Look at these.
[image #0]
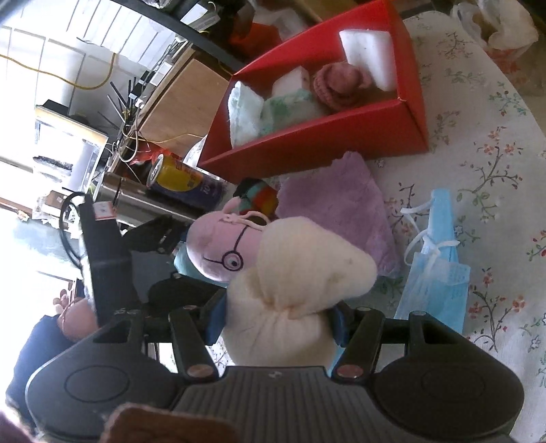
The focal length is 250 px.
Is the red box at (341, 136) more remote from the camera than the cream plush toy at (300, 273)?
Yes
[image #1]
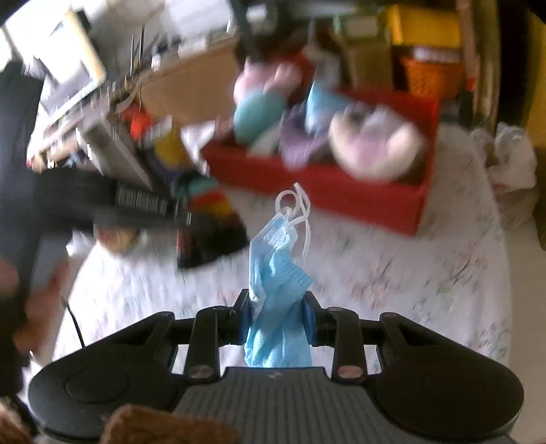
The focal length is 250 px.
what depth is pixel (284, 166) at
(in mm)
Around 255mm.
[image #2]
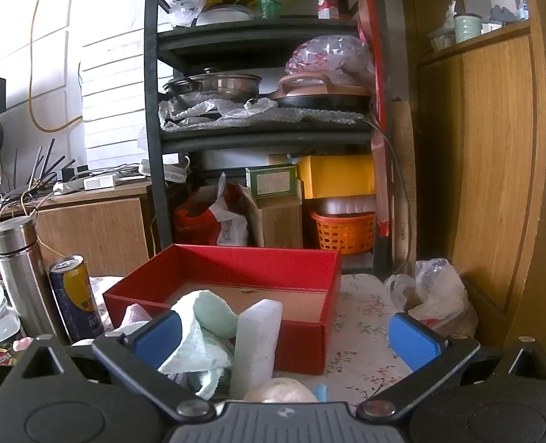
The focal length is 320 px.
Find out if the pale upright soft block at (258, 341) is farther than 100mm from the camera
Yes
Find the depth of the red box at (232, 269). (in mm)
The red box at (232, 269) sits about 504mm away.
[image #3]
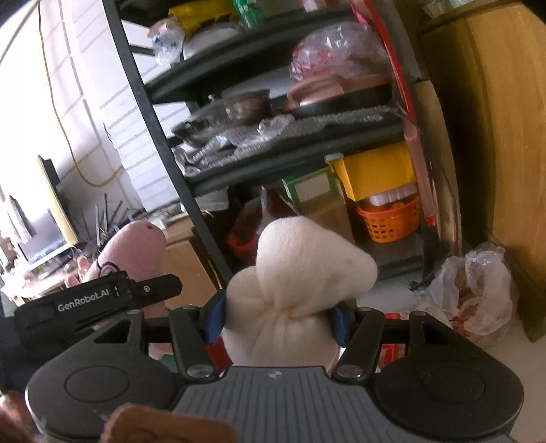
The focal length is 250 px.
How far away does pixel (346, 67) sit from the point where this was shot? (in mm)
Roughly 412mm.
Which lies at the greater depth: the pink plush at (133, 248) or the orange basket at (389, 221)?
The orange basket sits farther back.
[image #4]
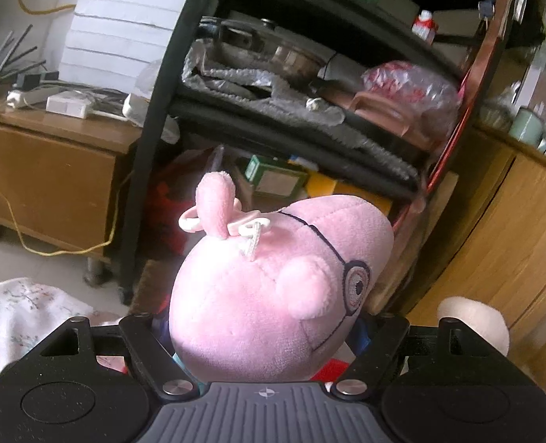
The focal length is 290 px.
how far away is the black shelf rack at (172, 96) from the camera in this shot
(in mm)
That's 432mm.
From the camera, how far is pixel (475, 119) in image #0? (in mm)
It's roughly 151mm from the lens.
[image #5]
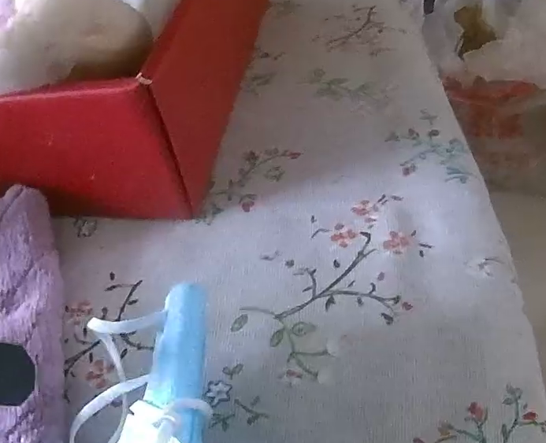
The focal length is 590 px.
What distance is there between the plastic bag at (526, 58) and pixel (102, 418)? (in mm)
Roughly 389mm in a straight line.
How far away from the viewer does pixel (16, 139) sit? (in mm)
I'd estimate 206mm.
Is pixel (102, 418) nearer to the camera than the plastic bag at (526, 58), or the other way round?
That would be pixel (102, 418).
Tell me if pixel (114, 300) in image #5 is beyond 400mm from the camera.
No
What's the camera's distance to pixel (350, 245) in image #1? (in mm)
About 256mm from the camera.
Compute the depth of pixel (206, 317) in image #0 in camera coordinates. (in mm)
Somewhere near 93mm.
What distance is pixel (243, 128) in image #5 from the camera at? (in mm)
Estimated at 267mm.
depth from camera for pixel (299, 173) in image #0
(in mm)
Maybe 289mm.
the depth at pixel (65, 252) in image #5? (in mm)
Its depth is about 231mm.
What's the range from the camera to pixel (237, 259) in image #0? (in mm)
I'd say 227mm.
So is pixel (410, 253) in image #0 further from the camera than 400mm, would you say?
No
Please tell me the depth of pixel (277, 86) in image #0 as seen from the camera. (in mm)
335mm or so.
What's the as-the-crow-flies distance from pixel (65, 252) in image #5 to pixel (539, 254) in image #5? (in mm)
Best guess: 474mm.
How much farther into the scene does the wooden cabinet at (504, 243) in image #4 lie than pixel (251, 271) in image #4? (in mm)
473mm behind.
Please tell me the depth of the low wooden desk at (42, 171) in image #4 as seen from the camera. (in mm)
Somewhere near 455mm.
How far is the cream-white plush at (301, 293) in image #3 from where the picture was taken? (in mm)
The depth is 103mm.
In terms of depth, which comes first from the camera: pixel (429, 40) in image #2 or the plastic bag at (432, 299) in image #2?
That would be the plastic bag at (432, 299) in image #2.
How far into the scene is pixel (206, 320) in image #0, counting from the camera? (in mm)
That's 91mm.
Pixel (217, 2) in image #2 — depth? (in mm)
752mm or so.
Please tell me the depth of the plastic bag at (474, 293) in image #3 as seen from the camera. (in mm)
The plastic bag at (474, 293) in image #3 sits about 449mm away.
